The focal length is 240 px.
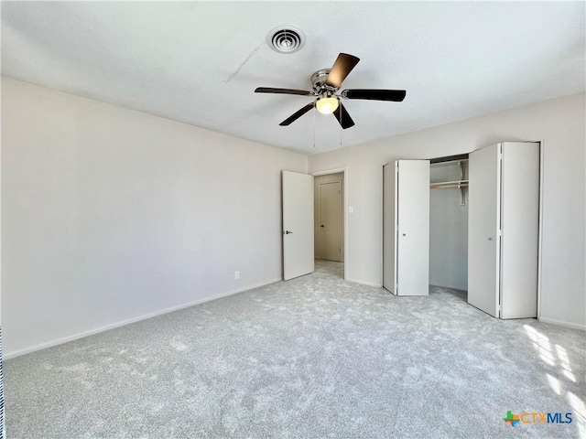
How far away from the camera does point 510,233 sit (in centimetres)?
272

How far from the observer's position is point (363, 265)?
164 inches

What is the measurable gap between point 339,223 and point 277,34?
4.84 metres

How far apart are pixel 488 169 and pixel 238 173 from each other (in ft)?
10.9

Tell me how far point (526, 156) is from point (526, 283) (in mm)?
1412

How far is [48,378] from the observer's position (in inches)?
72.6

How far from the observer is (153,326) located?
269 centimetres

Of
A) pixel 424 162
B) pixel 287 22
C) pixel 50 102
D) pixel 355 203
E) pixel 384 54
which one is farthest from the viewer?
pixel 355 203

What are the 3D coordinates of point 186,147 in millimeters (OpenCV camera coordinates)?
(-1418, -956, 3201)

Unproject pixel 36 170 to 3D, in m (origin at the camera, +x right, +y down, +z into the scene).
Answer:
(-2.35, -0.45, 2.20)

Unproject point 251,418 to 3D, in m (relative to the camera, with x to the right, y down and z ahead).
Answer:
(-0.26, 1.22, 1.48)

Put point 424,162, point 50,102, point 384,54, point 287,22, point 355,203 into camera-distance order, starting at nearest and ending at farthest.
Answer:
point 287,22 → point 384,54 → point 50,102 → point 424,162 → point 355,203

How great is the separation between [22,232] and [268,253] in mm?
2930

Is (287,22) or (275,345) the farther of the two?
(275,345)

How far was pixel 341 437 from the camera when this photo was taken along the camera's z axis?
1348mm

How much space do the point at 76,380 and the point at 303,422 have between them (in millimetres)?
1736

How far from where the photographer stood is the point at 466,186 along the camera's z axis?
3.65m

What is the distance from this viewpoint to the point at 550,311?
2619 millimetres

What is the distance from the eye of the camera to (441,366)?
193 centimetres

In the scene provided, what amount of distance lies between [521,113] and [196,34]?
11.3 feet

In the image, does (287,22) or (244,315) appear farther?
(244,315)

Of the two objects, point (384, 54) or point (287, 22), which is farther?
point (384, 54)

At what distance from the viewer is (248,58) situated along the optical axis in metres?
1.86
